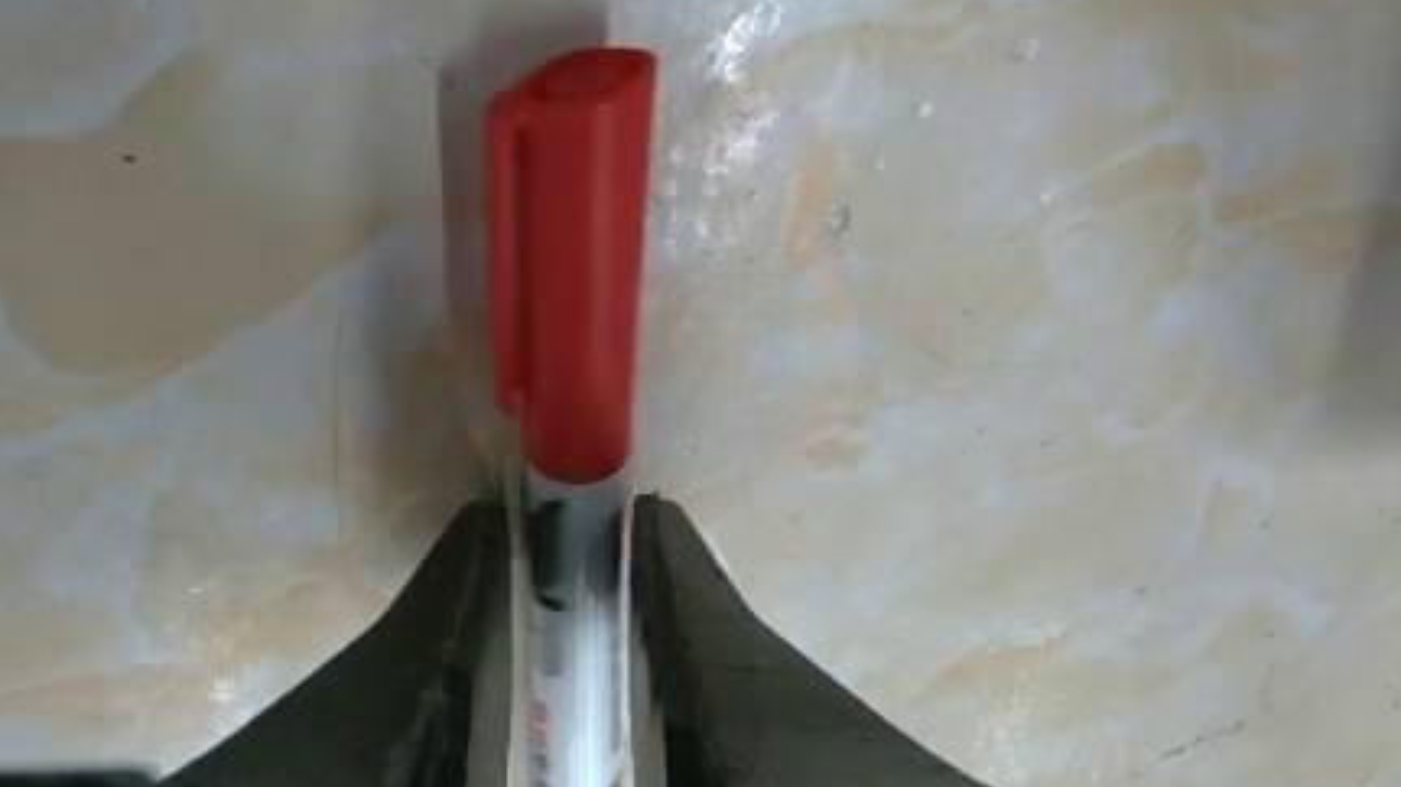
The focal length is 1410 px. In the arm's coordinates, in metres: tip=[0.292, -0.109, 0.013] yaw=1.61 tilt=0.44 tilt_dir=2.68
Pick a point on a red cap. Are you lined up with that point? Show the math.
Red cap: at (570, 121)
Going straight down, the gripper lands at: (568, 533)
Error right in the image ≈ -0.002 m
Error up in the image ≈ 0.048 m
Image right, in the arm's axes = (cos(yaw), sin(yaw)) = (cos(1.61), sin(1.61)) = (-0.039, 0.999)
Image up, in the arm's axes = (-sin(yaw), cos(yaw)) = (-0.999, -0.039)
Move = error right × image right + error up × image up = -0.002 × (-0.039, 0.999) + 0.048 × (-0.999, -0.039) = (-0.048, -0.004) m
Target = tip + move = (0.292, -0.109) + (-0.048, -0.004) = (0.244, -0.113) m
Length of the move = √((-0.048)² + (-0.004)²) = 0.048 m
Lined up (within 0.02 m)? 0.048 ≥ 0.02, so no
